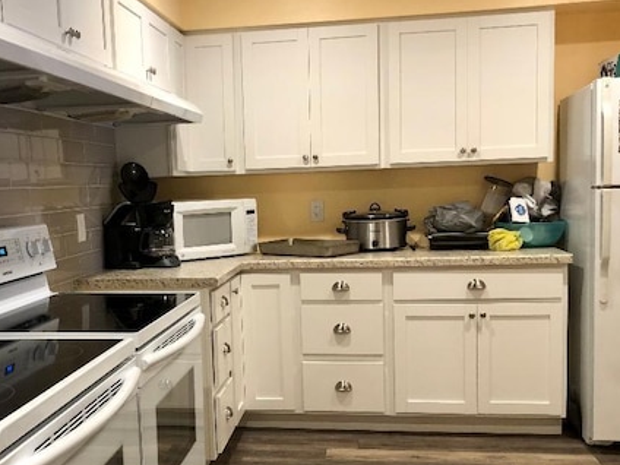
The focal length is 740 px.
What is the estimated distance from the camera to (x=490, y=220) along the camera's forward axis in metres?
3.92

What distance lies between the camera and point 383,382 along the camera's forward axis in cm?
354

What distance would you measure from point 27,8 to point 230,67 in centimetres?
168

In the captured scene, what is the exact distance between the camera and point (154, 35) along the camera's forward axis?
11.0 ft

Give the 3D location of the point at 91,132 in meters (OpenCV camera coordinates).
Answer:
(-0.99, -0.46, 3.31)

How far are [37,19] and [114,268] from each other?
1.31m

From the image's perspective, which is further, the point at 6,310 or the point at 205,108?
the point at 205,108

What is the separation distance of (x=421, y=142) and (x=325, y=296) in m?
0.91

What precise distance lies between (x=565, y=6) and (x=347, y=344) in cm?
192

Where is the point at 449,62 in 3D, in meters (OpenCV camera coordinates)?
(0.67, -0.82, 3.67)

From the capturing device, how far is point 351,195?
4.06 m

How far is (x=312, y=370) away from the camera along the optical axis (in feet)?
11.6

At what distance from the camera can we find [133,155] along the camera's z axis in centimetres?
370

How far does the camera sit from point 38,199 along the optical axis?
2.67 metres

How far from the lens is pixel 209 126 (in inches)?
150

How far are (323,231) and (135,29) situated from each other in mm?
1530

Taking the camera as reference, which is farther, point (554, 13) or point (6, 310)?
point (554, 13)

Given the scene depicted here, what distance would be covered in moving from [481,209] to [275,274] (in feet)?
3.84

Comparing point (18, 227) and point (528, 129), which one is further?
point (528, 129)

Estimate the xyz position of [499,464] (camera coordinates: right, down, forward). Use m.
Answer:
(0.81, 1.00, 3.20)

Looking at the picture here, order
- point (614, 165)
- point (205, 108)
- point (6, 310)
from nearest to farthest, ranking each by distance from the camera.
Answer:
1. point (6, 310)
2. point (614, 165)
3. point (205, 108)

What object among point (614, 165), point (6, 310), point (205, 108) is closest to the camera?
point (6, 310)

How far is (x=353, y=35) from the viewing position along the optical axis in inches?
147
